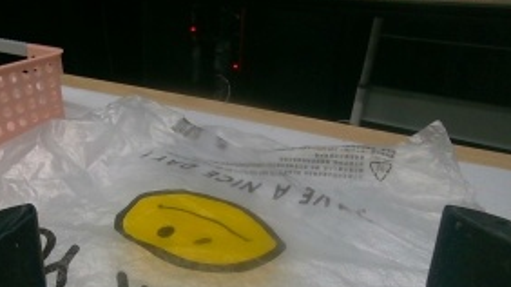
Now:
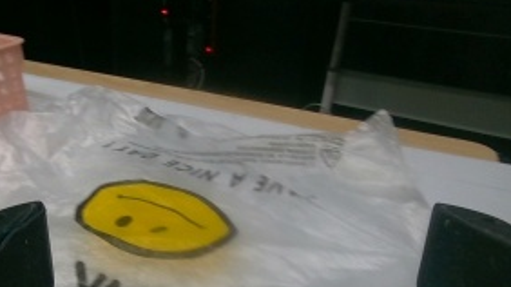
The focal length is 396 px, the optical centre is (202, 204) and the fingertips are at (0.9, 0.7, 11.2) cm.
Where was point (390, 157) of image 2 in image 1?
[446, 170]
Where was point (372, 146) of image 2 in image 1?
[426, 158]
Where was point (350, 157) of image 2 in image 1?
[402, 169]
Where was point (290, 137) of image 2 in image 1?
[337, 148]
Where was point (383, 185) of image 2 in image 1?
[440, 200]
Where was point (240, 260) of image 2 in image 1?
[290, 275]
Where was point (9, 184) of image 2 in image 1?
[48, 191]
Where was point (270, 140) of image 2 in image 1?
[315, 151]
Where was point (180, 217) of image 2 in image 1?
[224, 228]
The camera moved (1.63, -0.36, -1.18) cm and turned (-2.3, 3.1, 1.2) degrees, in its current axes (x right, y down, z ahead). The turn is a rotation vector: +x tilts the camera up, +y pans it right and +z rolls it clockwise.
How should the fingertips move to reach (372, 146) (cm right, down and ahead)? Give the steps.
Match in image 1: (426, 158)
Lens distortion: small
Corrected for the turn = (426, 158) rotated by (2.3, -3.1, -1.2) degrees = (399, 139)
Parallax in x = 399 − 372 = 27 px
Pixels from centre = 399 − 202 = 197 px
Depth = (focal length × move right − pixels from centre × move ahead) ÷ parallax = (396 × 1.63 − 197 × (-1.18)) ÷ 27 = (645.48 − (-232.46)) ÷ 27 = 877.94 ÷ 27 = 32.5 cm
Right of the camera ≈ 14.1 cm
Down from the camera ≈ -4.8 cm
From the fingertips = (right, down, depth) − fingertips = (14.1, -4.8, 32.5) − (0.9, 0.7, 11.2) = (13.2, -5.5, 21.3) cm
Between the fingers? no
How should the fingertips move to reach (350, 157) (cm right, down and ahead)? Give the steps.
Match in image 1: (402, 169)
Lens distortion: small
Corrected for the turn = (402, 169) rotated by (2.3, -3.1, -1.2) degrees = (376, 150)
Parallax in x = 376 − 350 = 26 px
Pixels from centre = 376 − 202 = 174 px
Depth = (focal length × move right − pixels from centre × move ahead) ÷ parallax = (396 × 1.63 − 174 × (-1.18)) ÷ 26 = (645.48 − (-205.32)) ÷ 26 = 850.8 ÷ 26 = 32.7 cm
Right of the camera = (x − centre x) × depth ÷ focal length = (350 − 202) × 32.7 ÷ 396 = 12.2 cm
Down from the camera = (y − centre y) × depth ÷ focal length = (157 − 204) × 32.7 ÷ 396 = -3.9 cm
From the fingertips = (right, down, depth) − fingertips = (12.2, -3.9, 32.7) − (0.9, 0.7, 11.2) = (11.3, -4.6, 21.5) cm
Between the fingers? no
